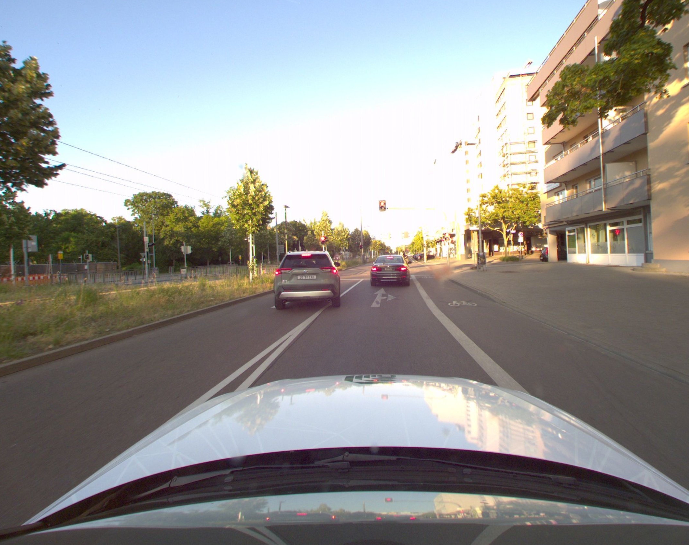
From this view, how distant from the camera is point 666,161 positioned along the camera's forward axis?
11.2 meters

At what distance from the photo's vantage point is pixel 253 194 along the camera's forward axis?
619 inches

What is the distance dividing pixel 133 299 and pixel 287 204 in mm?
11383

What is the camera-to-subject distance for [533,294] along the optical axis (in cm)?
915

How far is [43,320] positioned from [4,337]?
0.94 metres

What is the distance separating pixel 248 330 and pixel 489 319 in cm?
518

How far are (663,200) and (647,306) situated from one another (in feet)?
28.6

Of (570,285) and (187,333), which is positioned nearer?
(187,333)

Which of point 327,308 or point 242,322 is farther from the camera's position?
point 327,308

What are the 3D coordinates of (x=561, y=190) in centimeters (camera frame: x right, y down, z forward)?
(1637, -605, 2225)

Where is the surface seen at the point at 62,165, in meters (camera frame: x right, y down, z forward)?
(-5.94, -2.25, 6.99)

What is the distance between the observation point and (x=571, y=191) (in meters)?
20.8

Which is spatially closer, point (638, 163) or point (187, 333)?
point (187, 333)

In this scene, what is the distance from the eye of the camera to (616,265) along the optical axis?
15.9 m

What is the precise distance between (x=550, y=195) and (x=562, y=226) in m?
2.85

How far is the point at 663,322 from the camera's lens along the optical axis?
5.31m

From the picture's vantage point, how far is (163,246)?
6434 cm

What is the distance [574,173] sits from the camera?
1890 centimetres

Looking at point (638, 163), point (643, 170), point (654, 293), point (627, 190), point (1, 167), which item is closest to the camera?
point (1, 167)

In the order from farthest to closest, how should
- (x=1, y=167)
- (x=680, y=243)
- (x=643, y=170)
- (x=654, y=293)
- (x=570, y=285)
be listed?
(x=643, y=170), (x=680, y=243), (x=570, y=285), (x=654, y=293), (x=1, y=167)

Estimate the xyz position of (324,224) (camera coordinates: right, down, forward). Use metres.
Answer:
(-2.20, -5.45, 35.85)

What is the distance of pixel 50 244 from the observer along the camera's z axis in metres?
59.1

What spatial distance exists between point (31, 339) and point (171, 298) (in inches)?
162
